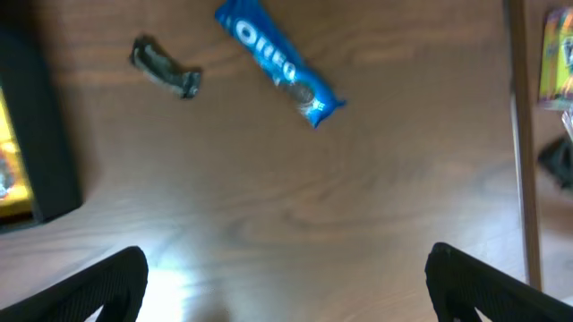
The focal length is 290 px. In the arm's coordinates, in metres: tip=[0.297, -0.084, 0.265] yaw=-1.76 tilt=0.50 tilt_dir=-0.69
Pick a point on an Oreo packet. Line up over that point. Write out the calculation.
Oreo packet: at (242, 16)
Where the gripper would land: (227, 187)
Offset right in the picture: about 0.011 m
Offset up in the picture: about 0.194 m
Picture right, in the arm's axes = (cos(yaw), sin(yaw)) = (cos(-1.76), sin(-1.76)) = (-0.188, -0.982)
Picture up, in the arm's axes = (-sin(yaw), cos(yaw)) = (0.982, -0.188)
Move = offset right * picture right + offset up * picture up = 0.011 * (-0.188, -0.982) + 0.194 * (0.982, -0.188) = (0.188, -0.047) m
Target = tip + move = (0.297, -0.084) + (0.188, -0.047) = (0.485, -0.131) m
Distance to move = sqrt(0.188^2 + (-0.047)^2) = 0.194 m
Lined up before moving (within 0.02 m)? 0.194 >= 0.02, so no
